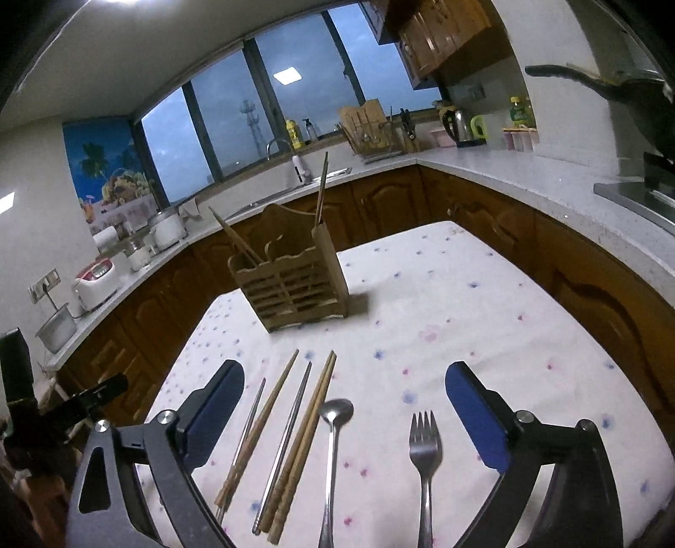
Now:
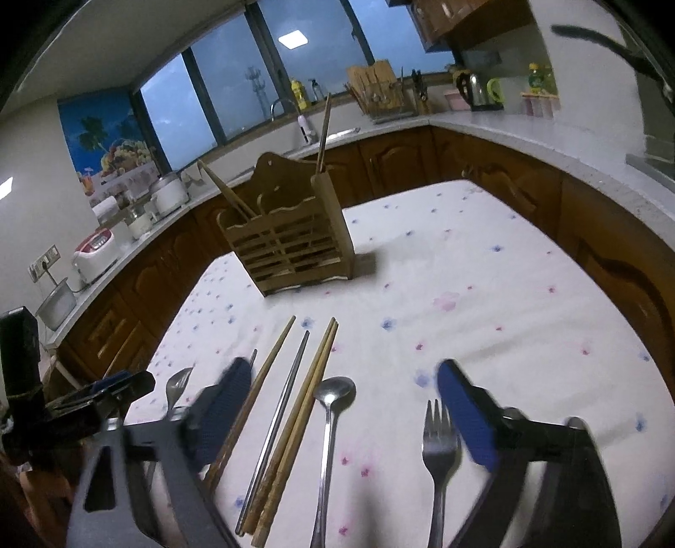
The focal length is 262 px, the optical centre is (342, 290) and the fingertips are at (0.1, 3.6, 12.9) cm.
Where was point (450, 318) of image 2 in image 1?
[433, 347]
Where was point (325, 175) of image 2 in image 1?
[323, 226]
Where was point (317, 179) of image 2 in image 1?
[317, 231]
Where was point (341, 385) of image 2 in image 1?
[341, 405]
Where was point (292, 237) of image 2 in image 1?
[294, 281]
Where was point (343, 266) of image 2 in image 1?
[339, 305]
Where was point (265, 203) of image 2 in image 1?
[271, 251]
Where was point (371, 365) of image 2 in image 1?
[365, 388]
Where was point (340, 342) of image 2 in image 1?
[338, 370]
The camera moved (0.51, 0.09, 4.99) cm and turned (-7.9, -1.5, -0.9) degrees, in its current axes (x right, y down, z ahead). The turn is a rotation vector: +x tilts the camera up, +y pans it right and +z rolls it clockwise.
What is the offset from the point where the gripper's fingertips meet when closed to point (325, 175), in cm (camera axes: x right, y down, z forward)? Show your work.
Same point in image 1: (323, 226)
Lens distortion: too large to triangulate
Estimated depth ≈ 29.9 cm
Right of the camera ≈ -2.1 cm
Down from the camera ≈ -14.1 cm
Offset = (right, down, depth) − fingertips = (-2.1, -14.1, 29.9) − (0.1, 3.6, 12.9) = (-2.2, -17.7, 17.0) cm
Would closing now pinch that exact spot? no
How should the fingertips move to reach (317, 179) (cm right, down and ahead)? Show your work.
Same point in image 1: (317, 231)
Lens distortion: too large to triangulate
Estimated depth ≈ 27.4 cm
Right of the camera ≈ -2.7 cm
Down from the camera ≈ -12.5 cm
Offset = (right, down, depth) − fingertips = (-2.7, -12.5, 27.4) − (0.1, 3.6, 12.9) = (-2.8, -16.1, 14.5) cm
Would closing now pinch that exact spot? no
